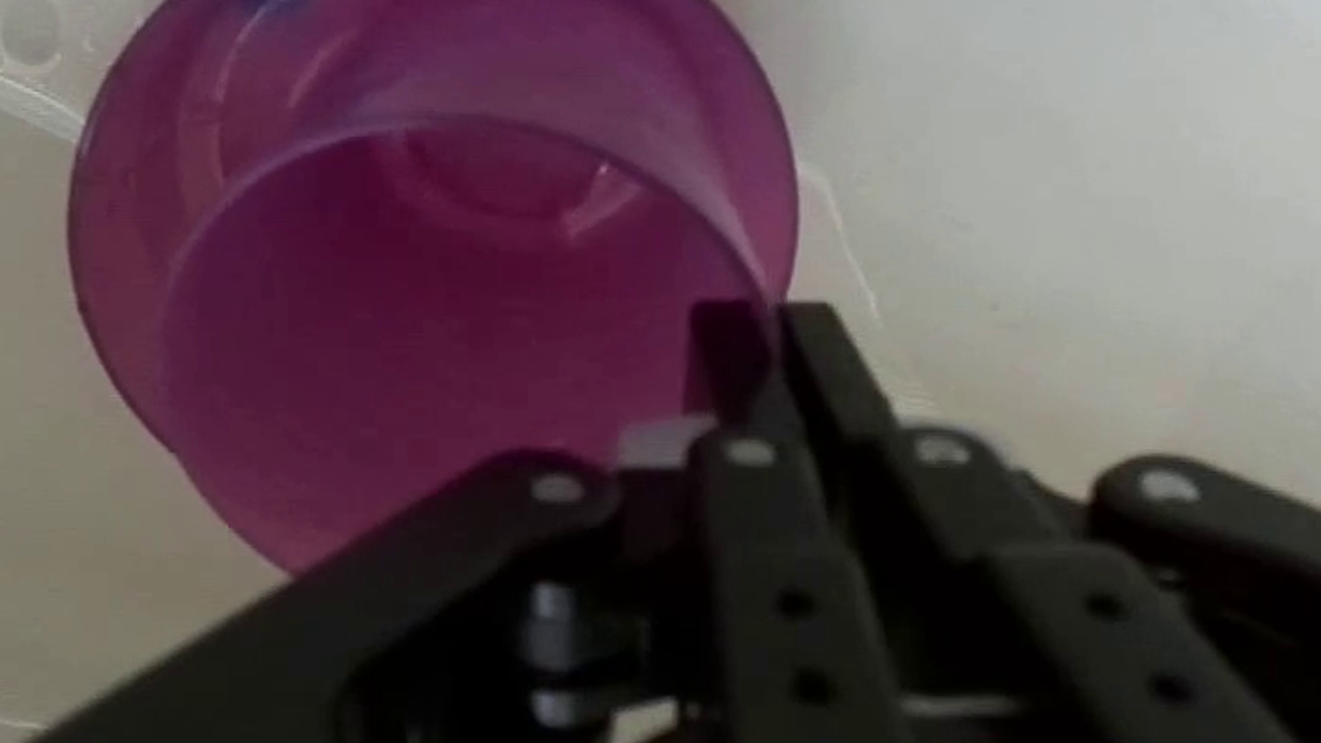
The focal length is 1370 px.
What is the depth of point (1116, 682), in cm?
8.9
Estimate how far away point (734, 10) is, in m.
0.26
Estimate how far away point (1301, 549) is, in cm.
11.1
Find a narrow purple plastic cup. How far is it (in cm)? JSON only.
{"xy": [435, 165], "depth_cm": 26.4}
